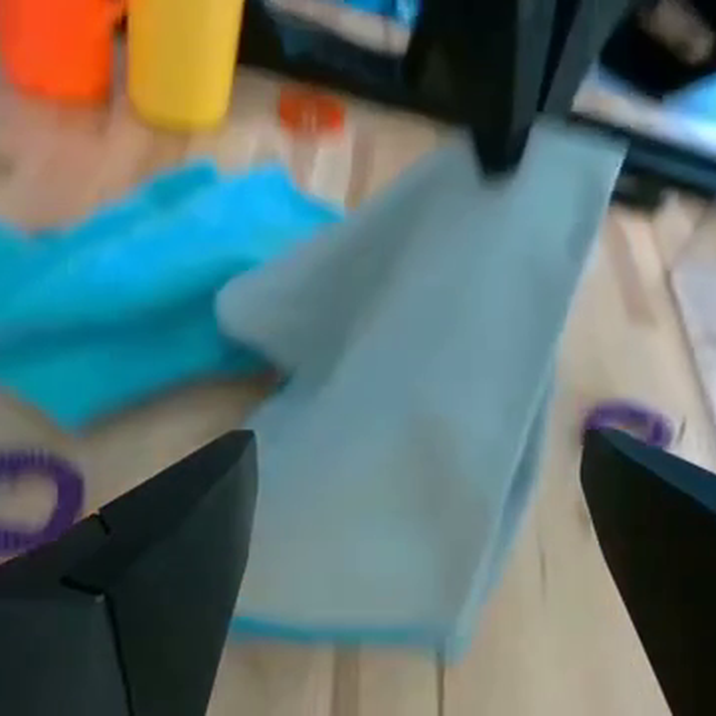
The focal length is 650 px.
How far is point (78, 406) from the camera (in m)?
0.282
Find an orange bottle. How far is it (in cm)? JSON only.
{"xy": [54, 32], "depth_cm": 40.4}
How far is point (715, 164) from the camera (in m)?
0.644
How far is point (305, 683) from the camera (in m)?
0.251
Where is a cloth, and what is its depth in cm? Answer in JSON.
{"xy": [72, 319], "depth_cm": 27.6}
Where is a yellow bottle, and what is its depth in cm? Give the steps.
Location: (183, 30)
Edge pixels: (128, 64), (233, 64)
Size in pixels = 233 - 128 = 105 px
Actual size: about 6.9 cm
Distance = focal length * actual size / size in pixels = 650 * 6.9 / 105 = 42.7 cm
